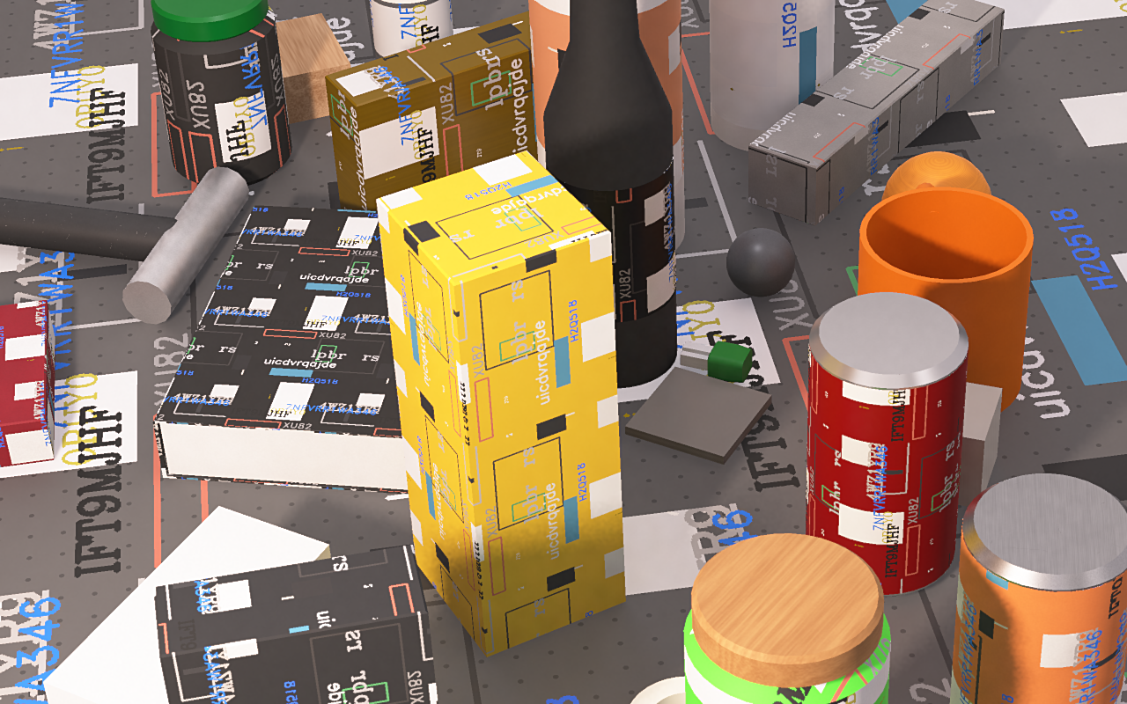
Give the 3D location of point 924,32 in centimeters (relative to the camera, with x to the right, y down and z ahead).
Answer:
(20.4, -18.2, 138.3)

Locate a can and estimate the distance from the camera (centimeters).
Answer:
(887, 435), 100.5 centimeters

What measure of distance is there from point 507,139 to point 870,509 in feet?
1.198

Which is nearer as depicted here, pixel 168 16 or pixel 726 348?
pixel 726 348

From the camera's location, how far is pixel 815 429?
1.030 metres

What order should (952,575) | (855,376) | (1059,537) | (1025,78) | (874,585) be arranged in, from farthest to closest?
(1025,78) → (952,575) → (855,376) → (1059,537) → (874,585)

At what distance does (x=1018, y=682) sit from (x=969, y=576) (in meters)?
0.045

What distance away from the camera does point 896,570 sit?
3.445 ft

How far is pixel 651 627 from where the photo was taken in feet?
3.464

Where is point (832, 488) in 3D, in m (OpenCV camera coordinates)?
(0.114, 0.058, 1.036)

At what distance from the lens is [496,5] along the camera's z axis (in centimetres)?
150.9

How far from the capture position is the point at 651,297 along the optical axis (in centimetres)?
116.7

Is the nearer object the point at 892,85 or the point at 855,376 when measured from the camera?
the point at 855,376

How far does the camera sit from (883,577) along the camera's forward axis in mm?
1052

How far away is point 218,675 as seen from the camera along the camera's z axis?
32.76 inches

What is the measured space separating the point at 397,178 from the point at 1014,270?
0.341 meters

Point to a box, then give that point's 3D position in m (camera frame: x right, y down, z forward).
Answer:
(873, 108), at (0.168, -0.132, 1.319)

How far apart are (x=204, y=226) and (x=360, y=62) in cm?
21.7

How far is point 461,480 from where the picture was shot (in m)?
0.996
